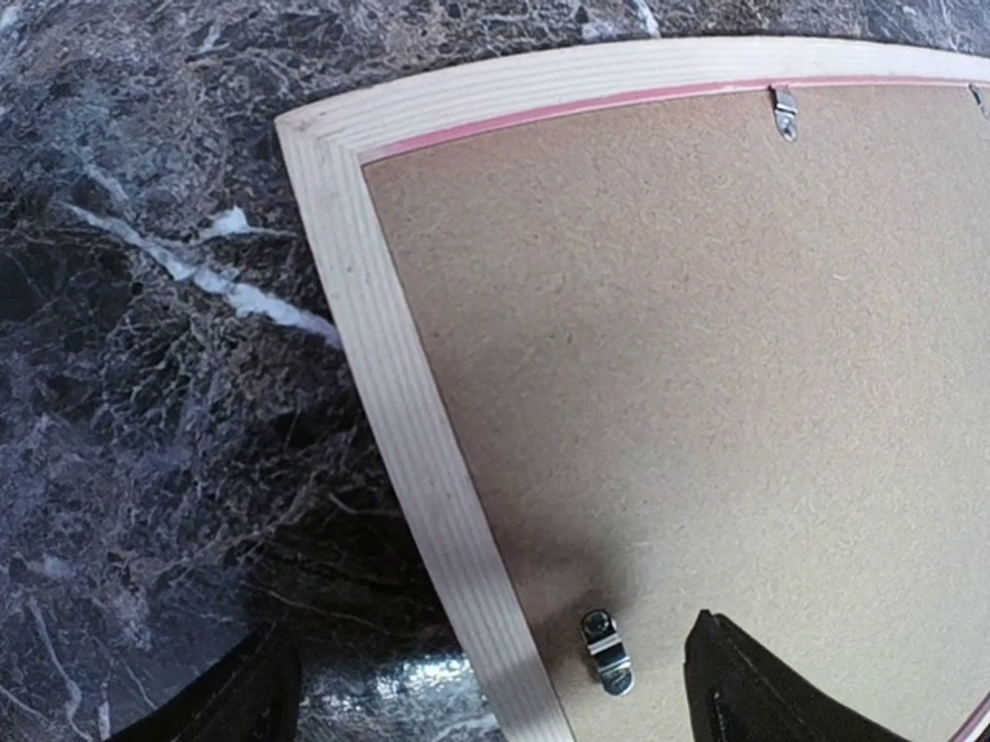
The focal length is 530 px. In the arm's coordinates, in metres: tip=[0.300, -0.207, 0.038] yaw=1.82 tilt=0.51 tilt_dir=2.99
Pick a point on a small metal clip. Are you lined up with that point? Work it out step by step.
Small metal clip: pixel (607, 650)
Going straight down, the gripper lands at: (477, 620)
Gap right in the picture ≈ 0.029 m
Gap up in the picture ≈ -0.009 m
Picture right, in the arm's axes = (cos(yaw), sin(yaw)) = (cos(1.82), sin(1.82)) = (-0.247, 0.969)
Picture up, in the arm's axes = (-sin(yaw), cos(yaw)) = (-0.969, -0.247)
Move = gap right × picture right + gap up × picture up = 0.029 × (-0.247, 0.969) + (-0.009) × (-0.969, -0.247) = (0.002, 0.030) m
Target = tip + move = (0.300, -0.207) + (0.002, 0.030) = (0.302, -0.177) m
Length of the move = √(0.002² + 0.030²) = 0.030 m
Lined up (within 0.02 m)? 0.030 ≥ 0.02, so no
